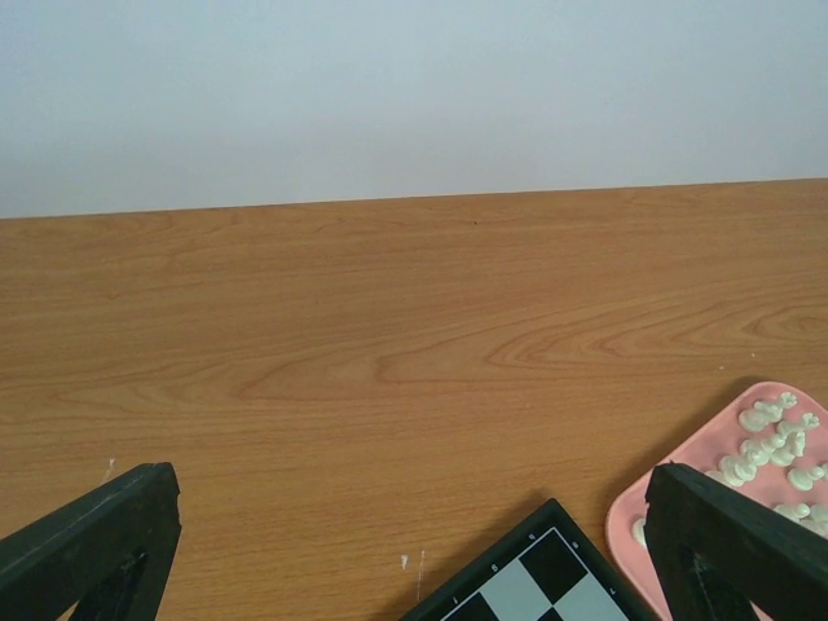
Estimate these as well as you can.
Operator: Give me the fingertip distance to the pink tray at 719,439.
Robot: About 37.1 centimetres straight-line.
